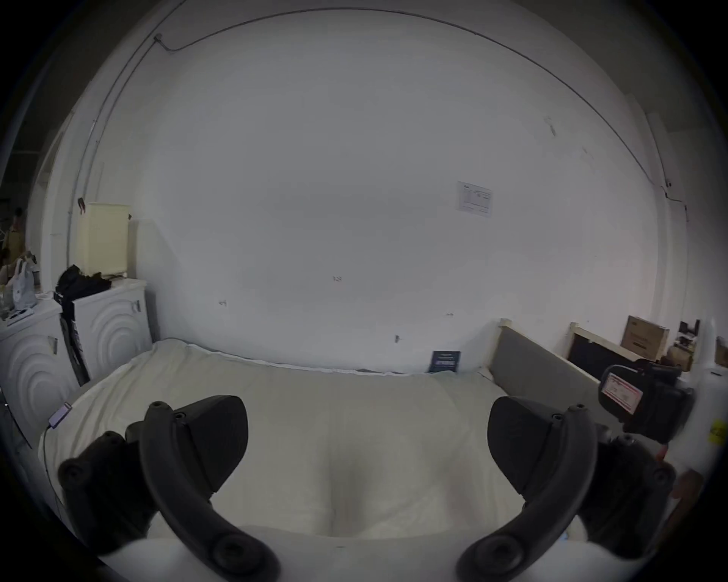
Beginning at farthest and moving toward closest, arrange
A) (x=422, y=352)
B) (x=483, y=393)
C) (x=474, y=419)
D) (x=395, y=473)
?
(x=422, y=352), (x=483, y=393), (x=474, y=419), (x=395, y=473)

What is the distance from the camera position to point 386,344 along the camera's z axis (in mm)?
1106

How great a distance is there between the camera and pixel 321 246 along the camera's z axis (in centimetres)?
99.5

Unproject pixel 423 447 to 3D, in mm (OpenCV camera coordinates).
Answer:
(194, 515, 576)

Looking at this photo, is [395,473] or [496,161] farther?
[496,161]

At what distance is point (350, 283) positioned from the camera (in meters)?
1.037

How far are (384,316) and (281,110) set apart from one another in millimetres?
1247

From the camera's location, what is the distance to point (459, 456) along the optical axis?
1.720 ft

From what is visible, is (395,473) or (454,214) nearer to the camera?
(395,473)

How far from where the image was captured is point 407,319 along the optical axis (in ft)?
3.573

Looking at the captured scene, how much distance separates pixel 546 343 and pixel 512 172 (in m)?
1.211

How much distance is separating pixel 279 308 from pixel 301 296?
0.135 metres

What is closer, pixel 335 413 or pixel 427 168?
pixel 335 413

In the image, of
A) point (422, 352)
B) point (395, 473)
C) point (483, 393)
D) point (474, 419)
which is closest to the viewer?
point (395, 473)

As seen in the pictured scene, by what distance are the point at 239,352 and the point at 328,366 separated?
1.723ft

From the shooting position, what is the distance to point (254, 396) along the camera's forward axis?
713mm

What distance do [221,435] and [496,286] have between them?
130.8cm

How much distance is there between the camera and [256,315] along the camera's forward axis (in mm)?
1038

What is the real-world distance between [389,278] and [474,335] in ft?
2.015

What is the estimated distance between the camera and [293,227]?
38.07 inches

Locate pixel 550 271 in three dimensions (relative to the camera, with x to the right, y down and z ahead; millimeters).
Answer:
(1247, -137, 1094)

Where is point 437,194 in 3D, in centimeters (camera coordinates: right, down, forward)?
(37.0, -48.9, 98.0)

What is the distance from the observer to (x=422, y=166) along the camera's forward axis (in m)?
0.947
